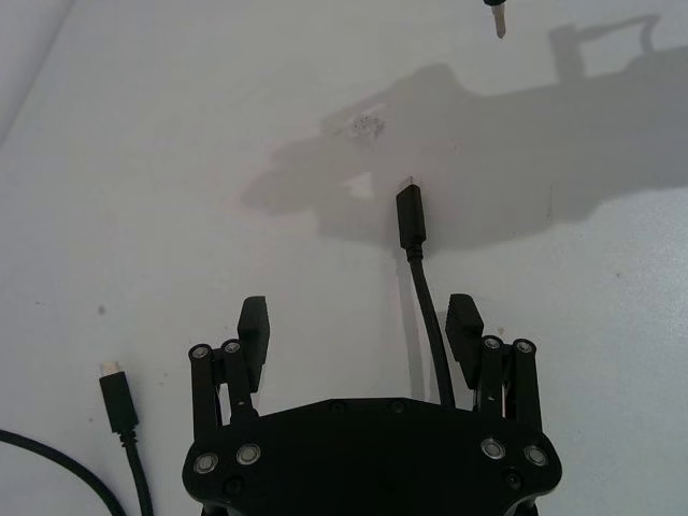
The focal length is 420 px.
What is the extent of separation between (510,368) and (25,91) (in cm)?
42.9

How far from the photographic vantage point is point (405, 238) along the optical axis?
191 millimetres

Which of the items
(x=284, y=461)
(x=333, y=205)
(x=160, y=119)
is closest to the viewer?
(x=284, y=461)

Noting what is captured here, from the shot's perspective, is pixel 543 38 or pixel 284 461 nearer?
pixel 284 461

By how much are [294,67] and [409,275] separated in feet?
0.481

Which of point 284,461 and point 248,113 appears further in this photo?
point 248,113

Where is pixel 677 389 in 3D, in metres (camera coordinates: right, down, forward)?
(0.123, 0.048, 0.153)

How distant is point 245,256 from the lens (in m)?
0.221

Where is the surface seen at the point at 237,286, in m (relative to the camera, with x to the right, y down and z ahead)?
(-0.054, 0.014, 0.217)

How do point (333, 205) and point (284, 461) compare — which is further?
point (333, 205)

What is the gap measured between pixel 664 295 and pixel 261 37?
0.846 feet

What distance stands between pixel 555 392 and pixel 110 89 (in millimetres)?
344

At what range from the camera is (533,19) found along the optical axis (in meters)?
0.210

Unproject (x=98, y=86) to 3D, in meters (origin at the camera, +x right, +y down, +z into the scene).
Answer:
(-0.185, -0.131, 0.317)

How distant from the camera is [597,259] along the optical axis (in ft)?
0.565

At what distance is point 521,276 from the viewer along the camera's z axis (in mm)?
179

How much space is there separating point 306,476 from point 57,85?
14.83 inches

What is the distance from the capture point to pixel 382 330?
190 mm

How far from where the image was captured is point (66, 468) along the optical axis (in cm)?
20.9

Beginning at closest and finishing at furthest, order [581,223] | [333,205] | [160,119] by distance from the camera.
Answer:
1. [581,223]
2. [333,205]
3. [160,119]

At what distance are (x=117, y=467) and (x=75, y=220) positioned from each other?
0.505ft

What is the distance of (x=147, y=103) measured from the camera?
28.7 cm

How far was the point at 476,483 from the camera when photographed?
0.294ft
